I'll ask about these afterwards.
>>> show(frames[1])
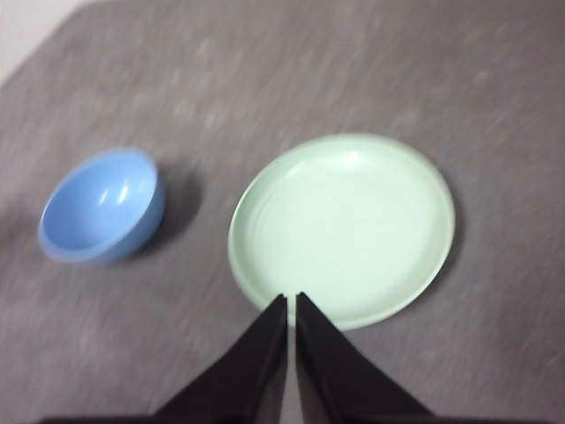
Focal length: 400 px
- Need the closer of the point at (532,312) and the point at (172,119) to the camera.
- The point at (532,312) sits closer.
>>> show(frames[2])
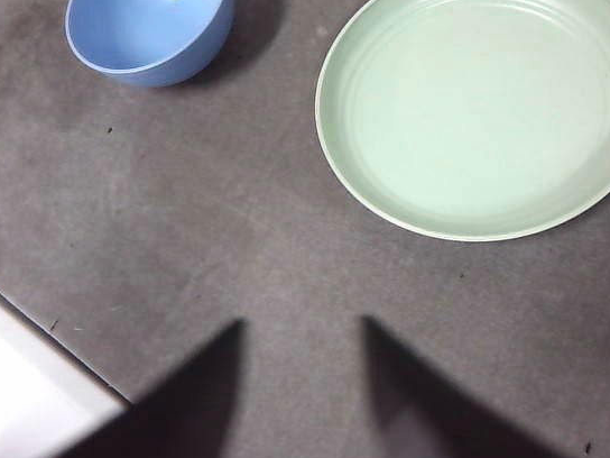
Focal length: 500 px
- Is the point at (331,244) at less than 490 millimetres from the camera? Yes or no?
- Yes
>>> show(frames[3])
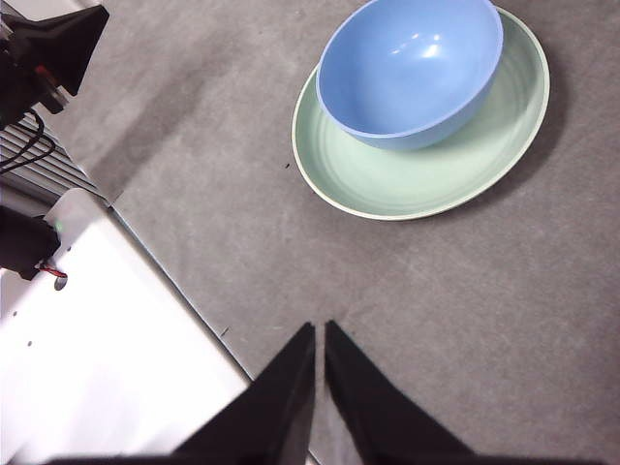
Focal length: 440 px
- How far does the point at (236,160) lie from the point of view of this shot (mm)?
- The point at (236,160) sits about 433 millimetres away.
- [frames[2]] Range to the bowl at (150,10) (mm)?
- Depth: 425 millimetres.
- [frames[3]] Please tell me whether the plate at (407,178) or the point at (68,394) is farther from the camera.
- The point at (68,394) is farther.
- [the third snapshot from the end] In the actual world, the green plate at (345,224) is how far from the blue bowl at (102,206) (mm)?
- Close to 289 millimetres.
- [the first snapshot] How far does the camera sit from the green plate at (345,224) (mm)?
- 379 millimetres.
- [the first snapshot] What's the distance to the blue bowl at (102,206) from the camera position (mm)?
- It's about 479 millimetres away.
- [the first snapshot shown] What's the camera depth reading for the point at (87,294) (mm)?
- Roughly 433 millimetres.
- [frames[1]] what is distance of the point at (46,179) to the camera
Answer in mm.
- Roughly 569 millimetres.
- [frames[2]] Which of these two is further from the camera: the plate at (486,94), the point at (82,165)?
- The point at (82,165), I'd say.
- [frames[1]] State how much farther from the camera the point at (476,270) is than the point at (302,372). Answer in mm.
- Depth difference is 218 millimetres.
